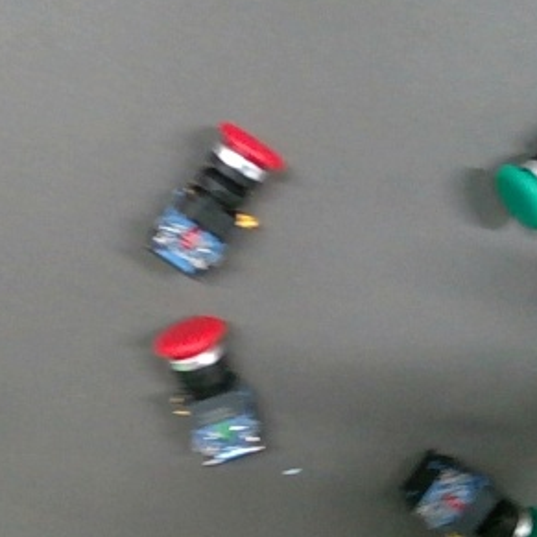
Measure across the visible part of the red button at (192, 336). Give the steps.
True size: about 4.1 cm
Opposite edges: (154, 349), (225, 326)
Size in pixels = sqrt((225 - 154)^2 + (349 - 326)^2) = 75 px
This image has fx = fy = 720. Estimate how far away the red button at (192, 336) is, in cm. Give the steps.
Distance = focal length * true size / size in pixels = 720 * 4.1 / 75 = 39.4 cm
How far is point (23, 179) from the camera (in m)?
0.384
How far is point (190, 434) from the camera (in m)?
0.426
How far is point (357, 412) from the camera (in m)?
0.422
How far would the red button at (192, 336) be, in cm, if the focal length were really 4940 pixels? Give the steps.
Distance = focal length * true size / size in pixels = 4940 * 4.1 / 75 = 270.1 cm
